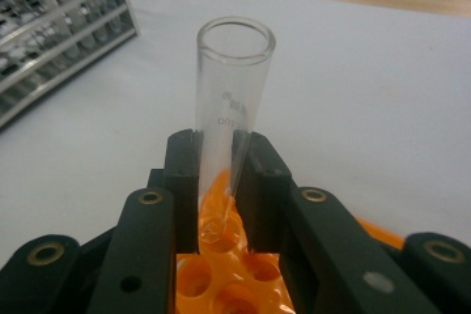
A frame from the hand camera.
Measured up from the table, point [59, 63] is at 23 millimeters.
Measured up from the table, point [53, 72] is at 21 millimeters.
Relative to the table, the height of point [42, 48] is 44 millimeters.
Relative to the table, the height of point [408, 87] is 0 millimeters.
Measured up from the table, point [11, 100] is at 20 millimeters.
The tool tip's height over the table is 83 millimeters.
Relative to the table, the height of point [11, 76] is 42 millimeters.
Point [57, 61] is 26 millimeters above the table.
